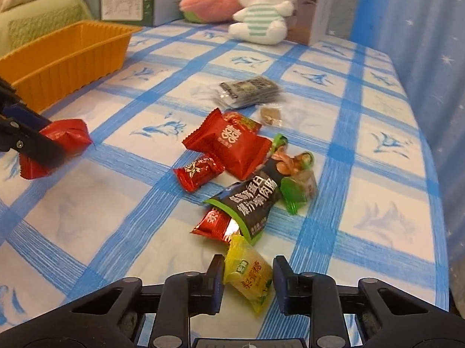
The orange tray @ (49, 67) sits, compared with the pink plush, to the left in the photo.
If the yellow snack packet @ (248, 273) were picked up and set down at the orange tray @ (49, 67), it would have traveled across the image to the left.
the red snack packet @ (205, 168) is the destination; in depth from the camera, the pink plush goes closer
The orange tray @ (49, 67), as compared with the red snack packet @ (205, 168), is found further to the left in the image.
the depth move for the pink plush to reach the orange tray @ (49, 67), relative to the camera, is closer
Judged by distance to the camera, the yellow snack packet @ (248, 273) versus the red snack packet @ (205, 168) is closer.
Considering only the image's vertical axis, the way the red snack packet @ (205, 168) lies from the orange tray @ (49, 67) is down.
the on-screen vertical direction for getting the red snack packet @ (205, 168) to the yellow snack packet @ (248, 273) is down
